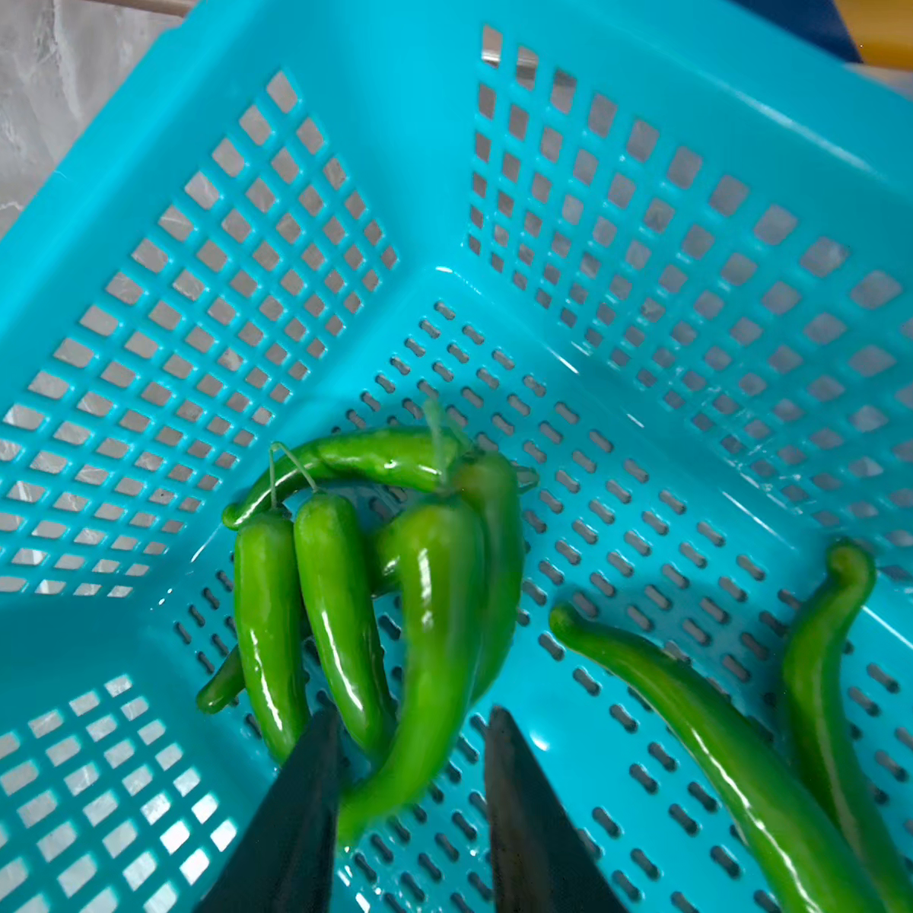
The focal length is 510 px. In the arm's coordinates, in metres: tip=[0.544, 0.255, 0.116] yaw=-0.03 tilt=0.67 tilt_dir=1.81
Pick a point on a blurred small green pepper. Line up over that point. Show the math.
Blurred small green pepper: pixel (438, 602)
Going straight down, the gripper lands at: (446, 685)
Error right in the image: about -0.001 m
Error up in the image: about 0.020 m
Image right, in the arm's axes = (cos(yaw), sin(yaw)) = (cos(-0.03), sin(-0.03)) = (1.000, -0.030)
Image up, in the arm's axes = (-sin(yaw), cos(yaw)) = (0.030, 1.000)
Move = error right * image right + error up * image up = -0.001 * (1.000, -0.030) + 0.020 * (0.030, 1.000) = (0.000, 0.020) m
Target = tip + move = (0.544, 0.255) + (0.000, 0.020) = (0.544, 0.275) m
Length of the move = sqrt(0.000^2 + 0.020^2) = 0.02000 m
Lined up before the move (within 0.02 m)? 0.02000 >= 0.02, so no
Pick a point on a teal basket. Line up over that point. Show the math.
Teal basket: pixel (722, 198)
Going straight down, the gripper lands at: (446, 685)
Error right in the image: about 0.066 m
Error up in the image: about 0.103 m
Image right, in the arm's axes = (cos(yaw), sin(yaw)) = (cos(-0.03), sin(-0.03)) = (1.000, -0.030)
Image up, in the arm's axes = (-sin(yaw), cos(yaw)) = (0.030, 1.000)
Move = error right * image right + error up * image up = 0.066 * (1.000, -0.030) + 0.103 * (0.030, 1.000) = (0.069, 0.101) m
Target = tip + move = (0.544, 0.255) + (0.069, 0.101) = (0.613, 0.356) m
Length of the move = sqrt(0.069^2 + 0.101^2) = 0.122 m
Lined up before the move (within 0.02 m)? 0.122 >= 0.02, so no
